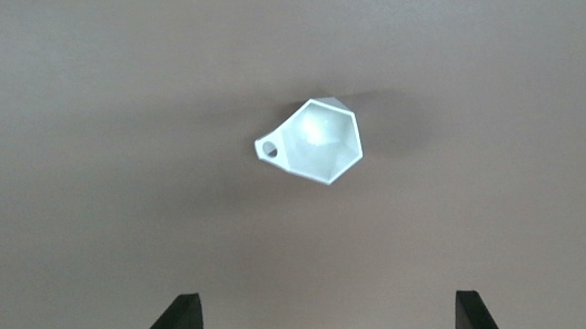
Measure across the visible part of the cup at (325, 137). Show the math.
Actual span ≈ 10.2 cm
Endpoints: (284, 169), (354, 115)
Apparent span = sqrt((354 - 284)^2 + (169 - 115)^2) = 88 px
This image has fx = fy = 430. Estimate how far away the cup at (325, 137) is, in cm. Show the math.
Depth = focal length * actual span / apparent span = 430 * 10.2 / 88 = 49.8 cm
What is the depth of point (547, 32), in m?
0.493
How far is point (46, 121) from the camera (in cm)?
51.8
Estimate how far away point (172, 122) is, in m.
0.519
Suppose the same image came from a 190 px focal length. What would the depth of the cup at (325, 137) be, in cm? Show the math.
Depth = focal length * actual span / apparent span = 190 * 10.2 / 88 = 22.0 cm
